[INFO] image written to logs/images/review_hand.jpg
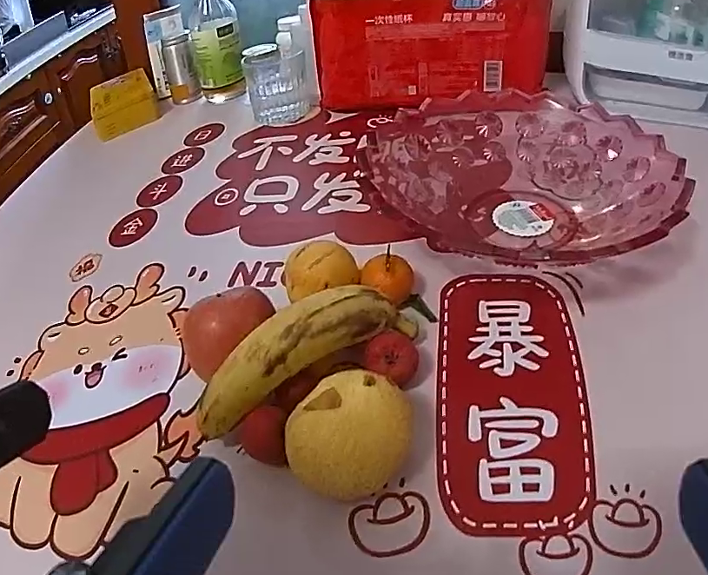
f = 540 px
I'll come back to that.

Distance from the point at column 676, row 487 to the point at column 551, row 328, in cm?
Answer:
~14.5 cm
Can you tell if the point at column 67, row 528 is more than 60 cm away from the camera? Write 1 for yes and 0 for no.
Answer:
0
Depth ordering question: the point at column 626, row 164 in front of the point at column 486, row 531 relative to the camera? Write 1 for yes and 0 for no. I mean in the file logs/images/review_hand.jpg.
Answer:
0
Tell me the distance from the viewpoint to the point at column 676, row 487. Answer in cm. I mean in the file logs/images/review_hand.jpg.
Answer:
~25.1 cm
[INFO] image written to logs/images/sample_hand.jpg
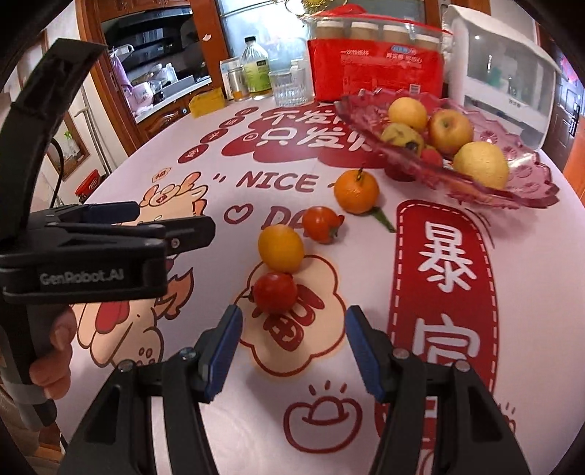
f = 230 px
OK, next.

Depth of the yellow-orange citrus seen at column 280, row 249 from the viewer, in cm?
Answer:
~15.1 cm
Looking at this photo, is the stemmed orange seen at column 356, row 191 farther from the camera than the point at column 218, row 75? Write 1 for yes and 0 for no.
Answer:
0
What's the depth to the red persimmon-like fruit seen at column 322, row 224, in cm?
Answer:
~16.3 cm
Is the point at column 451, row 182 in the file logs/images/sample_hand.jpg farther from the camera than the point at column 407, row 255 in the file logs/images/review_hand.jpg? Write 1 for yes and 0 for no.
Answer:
0
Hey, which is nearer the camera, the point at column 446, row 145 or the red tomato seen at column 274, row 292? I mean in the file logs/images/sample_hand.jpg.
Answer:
The red tomato seen at column 274, row 292
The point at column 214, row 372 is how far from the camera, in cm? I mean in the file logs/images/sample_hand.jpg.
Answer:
~6.9 cm
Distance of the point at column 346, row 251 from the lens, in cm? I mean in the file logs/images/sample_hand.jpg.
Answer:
~17.0 cm
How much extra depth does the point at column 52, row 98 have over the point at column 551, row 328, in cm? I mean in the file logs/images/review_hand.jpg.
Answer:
~118.3 cm
